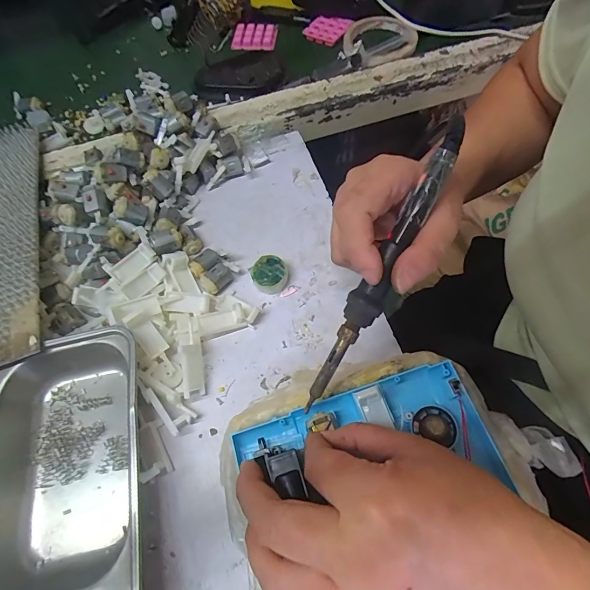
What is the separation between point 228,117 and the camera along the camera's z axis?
1.385 ft

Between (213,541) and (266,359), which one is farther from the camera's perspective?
(266,359)

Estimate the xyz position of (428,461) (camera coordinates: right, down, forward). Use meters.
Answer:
(0.065, 0.081, 0.175)

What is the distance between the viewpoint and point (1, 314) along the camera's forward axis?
0.954 ft

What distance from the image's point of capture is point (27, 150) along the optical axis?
389mm

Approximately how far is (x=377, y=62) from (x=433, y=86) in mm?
76

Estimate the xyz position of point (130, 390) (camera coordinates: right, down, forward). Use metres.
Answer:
(-0.124, 0.072, 0.272)

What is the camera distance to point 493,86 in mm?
349

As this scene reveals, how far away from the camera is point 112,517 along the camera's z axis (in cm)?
25.9

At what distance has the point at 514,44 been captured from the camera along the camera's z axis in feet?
1.485

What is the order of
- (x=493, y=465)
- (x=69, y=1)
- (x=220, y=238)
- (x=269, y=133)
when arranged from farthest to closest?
(x=69, y=1) → (x=269, y=133) → (x=220, y=238) → (x=493, y=465)

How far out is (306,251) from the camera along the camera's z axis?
0.355m

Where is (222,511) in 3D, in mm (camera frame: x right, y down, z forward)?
(-53, 157, 262)

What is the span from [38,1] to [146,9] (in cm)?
21.9

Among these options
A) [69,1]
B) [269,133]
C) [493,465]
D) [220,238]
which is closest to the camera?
[493,465]

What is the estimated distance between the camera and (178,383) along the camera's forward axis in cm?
30.1

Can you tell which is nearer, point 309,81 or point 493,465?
point 493,465

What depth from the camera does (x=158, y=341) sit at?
300mm

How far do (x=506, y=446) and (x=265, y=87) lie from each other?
447 mm

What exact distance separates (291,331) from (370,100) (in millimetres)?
310

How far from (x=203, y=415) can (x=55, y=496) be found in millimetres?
119

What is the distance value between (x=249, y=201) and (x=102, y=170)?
0.460ft

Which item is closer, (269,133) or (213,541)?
(213,541)
